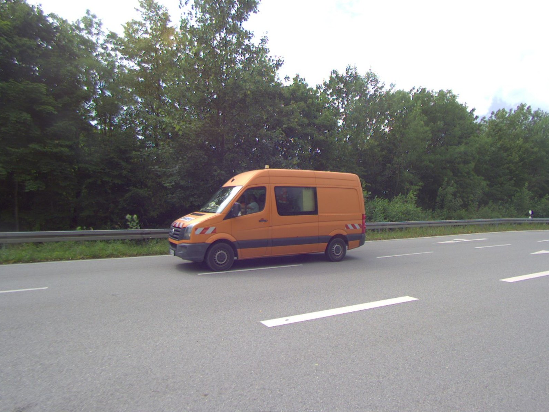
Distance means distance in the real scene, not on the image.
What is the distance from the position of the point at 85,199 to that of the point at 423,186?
28.6m

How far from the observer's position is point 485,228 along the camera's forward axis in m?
22.4

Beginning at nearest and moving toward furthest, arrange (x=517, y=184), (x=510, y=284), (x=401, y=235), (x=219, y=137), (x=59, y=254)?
(x=510, y=284) < (x=59, y=254) < (x=219, y=137) < (x=401, y=235) < (x=517, y=184)

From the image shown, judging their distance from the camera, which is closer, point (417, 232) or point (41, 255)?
point (41, 255)

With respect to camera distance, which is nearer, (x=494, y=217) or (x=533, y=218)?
(x=494, y=217)

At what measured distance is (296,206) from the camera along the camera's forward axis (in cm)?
936

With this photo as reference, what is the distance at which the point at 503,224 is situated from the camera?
78.5 feet

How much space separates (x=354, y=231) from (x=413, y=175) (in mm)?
21271

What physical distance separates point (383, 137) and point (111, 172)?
27653 mm

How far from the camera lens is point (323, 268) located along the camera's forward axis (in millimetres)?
8532

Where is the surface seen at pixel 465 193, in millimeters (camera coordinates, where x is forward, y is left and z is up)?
(32391, -18094, 1136)

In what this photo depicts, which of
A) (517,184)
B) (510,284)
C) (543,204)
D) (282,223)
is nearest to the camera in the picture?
(510,284)

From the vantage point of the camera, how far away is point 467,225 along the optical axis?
21.7 m

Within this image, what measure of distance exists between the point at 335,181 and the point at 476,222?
56.3ft

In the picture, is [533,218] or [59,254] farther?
[533,218]

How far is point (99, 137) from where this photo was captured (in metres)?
19.4

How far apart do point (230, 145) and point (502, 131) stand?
3617 centimetres

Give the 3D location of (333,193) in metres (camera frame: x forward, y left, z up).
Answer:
(10.22, -1.76, 0.35)

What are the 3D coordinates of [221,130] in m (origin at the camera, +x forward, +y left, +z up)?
(13.75, 2.18, 2.95)

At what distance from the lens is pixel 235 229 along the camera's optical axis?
854 cm

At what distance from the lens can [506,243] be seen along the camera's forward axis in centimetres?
1463

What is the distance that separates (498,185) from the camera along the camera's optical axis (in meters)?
34.1

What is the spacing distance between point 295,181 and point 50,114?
13111 mm
